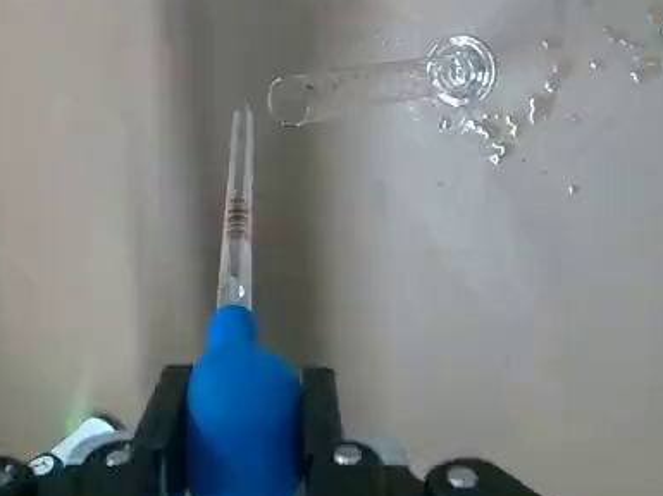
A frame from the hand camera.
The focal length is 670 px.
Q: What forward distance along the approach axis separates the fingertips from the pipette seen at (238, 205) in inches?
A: Approx. 2.9 inches
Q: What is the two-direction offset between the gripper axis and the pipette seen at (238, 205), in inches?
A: Left: 0.3 inches, then up: 1.3 inches
